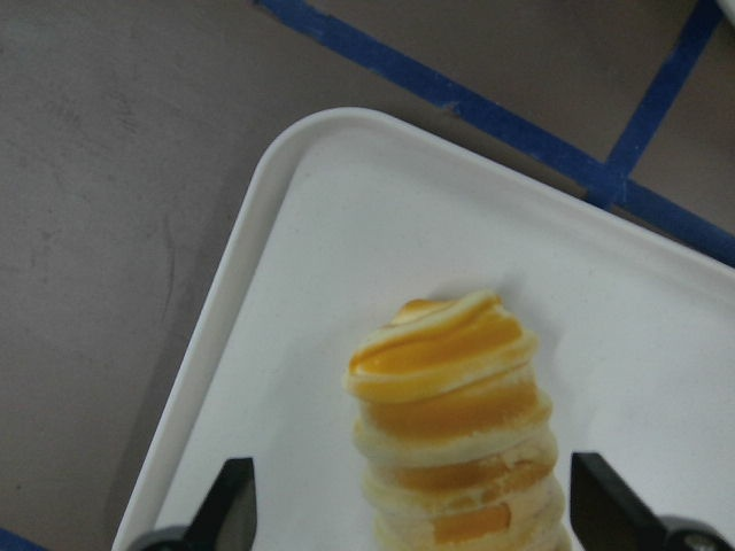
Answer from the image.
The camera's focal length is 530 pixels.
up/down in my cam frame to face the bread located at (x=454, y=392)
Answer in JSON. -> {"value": "up"}
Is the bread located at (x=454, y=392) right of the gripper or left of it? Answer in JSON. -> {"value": "right"}
